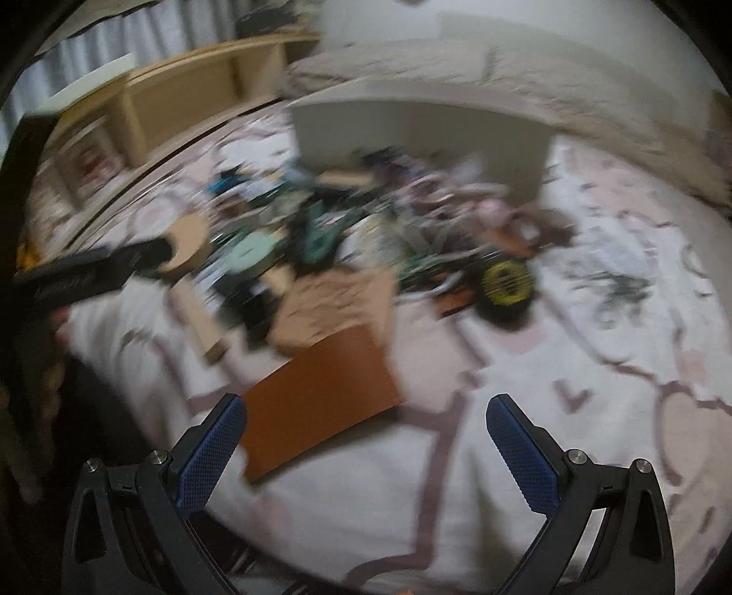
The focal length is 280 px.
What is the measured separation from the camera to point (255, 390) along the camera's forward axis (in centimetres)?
14.1

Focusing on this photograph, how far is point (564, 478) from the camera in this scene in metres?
0.054

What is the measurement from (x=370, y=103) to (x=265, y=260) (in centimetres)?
19.3

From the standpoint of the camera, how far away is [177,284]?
8.14 inches

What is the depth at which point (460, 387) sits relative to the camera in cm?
14.6

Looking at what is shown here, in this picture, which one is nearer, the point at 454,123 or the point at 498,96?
the point at 454,123

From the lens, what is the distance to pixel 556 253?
21.4cm

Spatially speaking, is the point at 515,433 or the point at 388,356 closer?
the point at 515,433

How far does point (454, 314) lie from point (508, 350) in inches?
1.73

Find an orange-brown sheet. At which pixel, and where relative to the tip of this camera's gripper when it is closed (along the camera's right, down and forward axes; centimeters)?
[320, 393], offset (-2.4, 0.1, 0.1)

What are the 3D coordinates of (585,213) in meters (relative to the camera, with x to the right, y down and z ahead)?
(0.277, -0.128, 0.264)

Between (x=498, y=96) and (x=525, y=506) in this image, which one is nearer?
(x=525, y=506)

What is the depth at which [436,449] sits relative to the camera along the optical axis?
12.6 cm

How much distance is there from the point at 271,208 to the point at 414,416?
0.242m

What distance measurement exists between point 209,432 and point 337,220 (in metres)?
0.163

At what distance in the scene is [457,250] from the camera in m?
0.190

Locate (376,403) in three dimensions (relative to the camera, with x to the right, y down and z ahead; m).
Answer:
(0.004, 0.041, 0.126)

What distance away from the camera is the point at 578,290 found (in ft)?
0.616
